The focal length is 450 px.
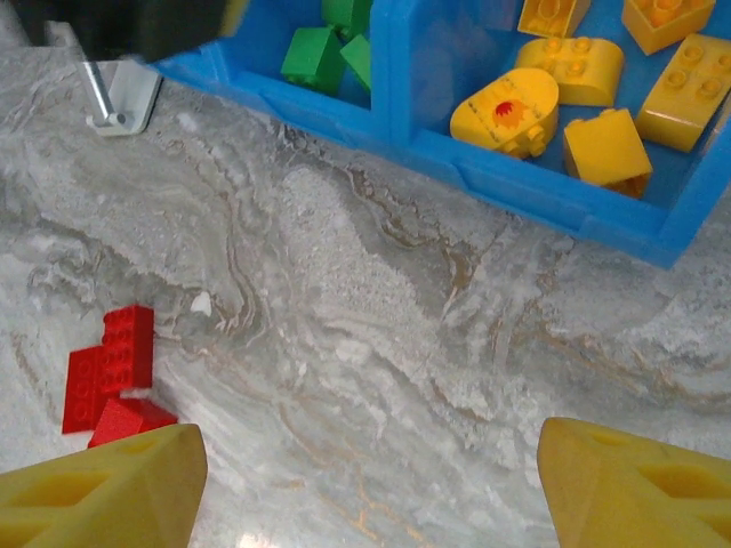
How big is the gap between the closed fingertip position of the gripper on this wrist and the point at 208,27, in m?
0.177

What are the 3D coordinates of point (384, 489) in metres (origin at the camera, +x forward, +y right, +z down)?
(0.257, 0.010, 0.124)

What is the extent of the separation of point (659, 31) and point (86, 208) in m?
0.479

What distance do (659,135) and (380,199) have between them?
166mm

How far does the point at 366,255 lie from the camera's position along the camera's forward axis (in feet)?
0.991

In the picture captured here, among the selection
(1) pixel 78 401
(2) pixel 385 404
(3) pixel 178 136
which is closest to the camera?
(2) pixel 385 404

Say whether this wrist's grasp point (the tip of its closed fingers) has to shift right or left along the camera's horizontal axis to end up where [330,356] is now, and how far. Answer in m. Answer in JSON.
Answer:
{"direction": "left", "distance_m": 0.025}

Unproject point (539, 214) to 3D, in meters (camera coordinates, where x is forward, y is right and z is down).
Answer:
(0.237, 0.092, -0.032)

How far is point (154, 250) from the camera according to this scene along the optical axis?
38.0cm

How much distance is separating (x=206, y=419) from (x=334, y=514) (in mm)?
115

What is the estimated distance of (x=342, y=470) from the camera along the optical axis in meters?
0.269

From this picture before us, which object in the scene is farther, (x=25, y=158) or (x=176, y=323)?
(x=25, y=158)

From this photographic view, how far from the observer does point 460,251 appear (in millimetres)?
278

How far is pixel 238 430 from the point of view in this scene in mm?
303

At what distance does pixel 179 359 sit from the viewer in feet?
1.111

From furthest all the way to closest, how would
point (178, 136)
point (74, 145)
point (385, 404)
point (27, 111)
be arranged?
point (27, 111)
point (74, 145)
point (178, 136)
point (385, 404)

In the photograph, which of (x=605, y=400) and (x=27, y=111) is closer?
(x=605, y=400)

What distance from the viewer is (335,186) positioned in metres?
0.327

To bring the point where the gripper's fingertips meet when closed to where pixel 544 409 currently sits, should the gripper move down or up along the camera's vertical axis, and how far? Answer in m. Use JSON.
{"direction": "down", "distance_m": 0.037}

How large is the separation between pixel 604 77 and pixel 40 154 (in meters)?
0.548

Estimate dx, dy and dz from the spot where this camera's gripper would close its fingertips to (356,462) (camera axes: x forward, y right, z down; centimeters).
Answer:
(17.4, -0.7, 7.8)

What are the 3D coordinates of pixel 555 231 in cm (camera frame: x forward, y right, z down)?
(26.0, 11.0, -2.5)

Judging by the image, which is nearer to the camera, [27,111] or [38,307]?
[38,307]

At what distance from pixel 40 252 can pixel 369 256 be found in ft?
1.164

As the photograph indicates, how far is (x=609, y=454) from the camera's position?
7.2cm

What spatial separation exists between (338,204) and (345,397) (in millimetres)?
134

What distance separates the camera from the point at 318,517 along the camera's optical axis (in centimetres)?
26.7
